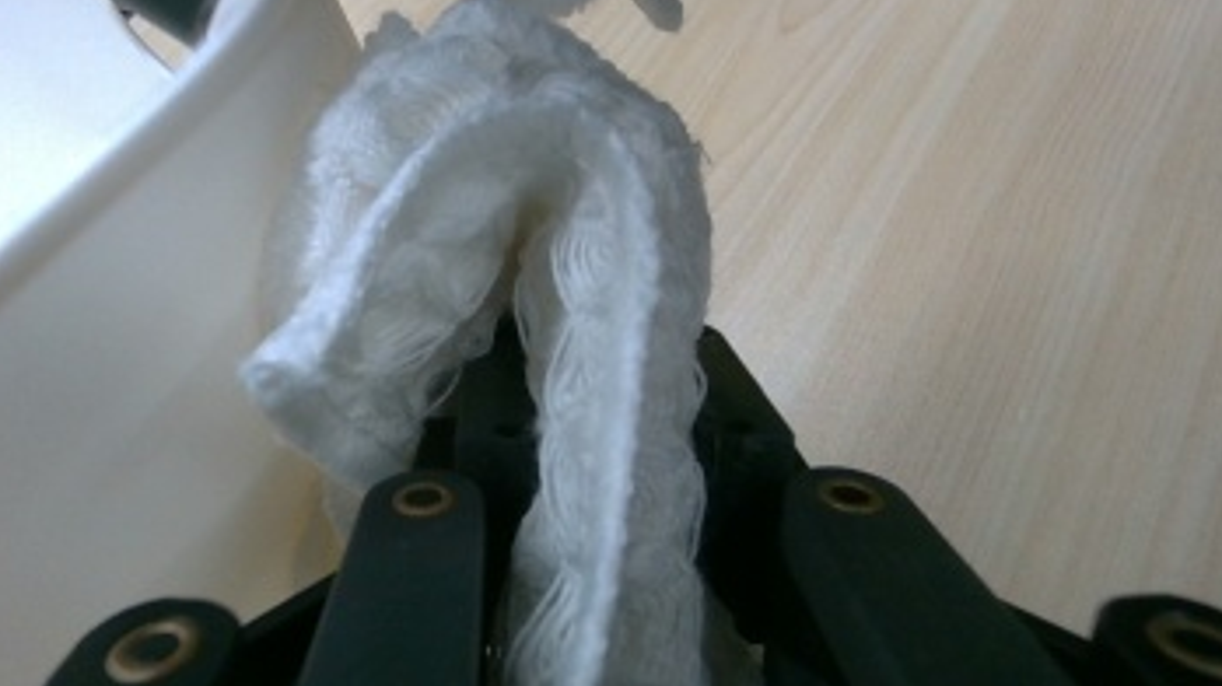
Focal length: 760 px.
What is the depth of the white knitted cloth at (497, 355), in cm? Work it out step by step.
Physical span: about 4.9 cm
Endpoints: (251, 387), (703, 330)
Apparent span = sqrt((703 - 251)^2 + (387 - 330)^2) = 456 px
Depth = focal length * physical span / apparent span = 760 * 4.9 / 456 = 8.2 cm
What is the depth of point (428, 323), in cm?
8.7
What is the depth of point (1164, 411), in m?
0.170
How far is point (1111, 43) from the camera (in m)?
0.230
